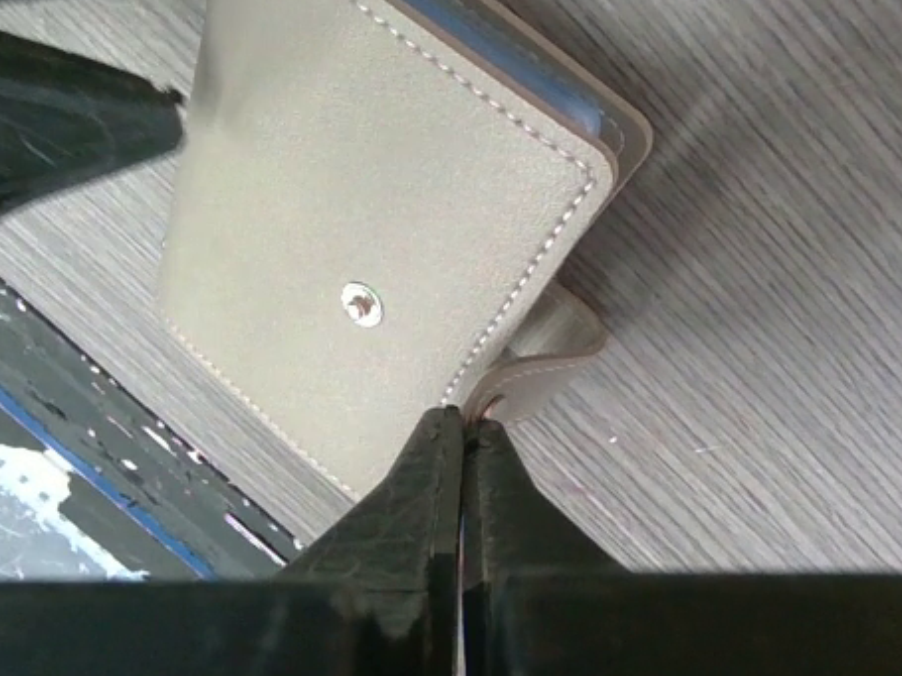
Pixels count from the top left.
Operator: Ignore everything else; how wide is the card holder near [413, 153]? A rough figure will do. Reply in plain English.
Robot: Measured across, the card holder near [413, 153] comes to 84mm.
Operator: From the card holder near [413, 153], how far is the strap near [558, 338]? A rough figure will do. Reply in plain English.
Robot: The distance of the card holder near [413, 153] from the strap near [558, 338] is about 49mm.
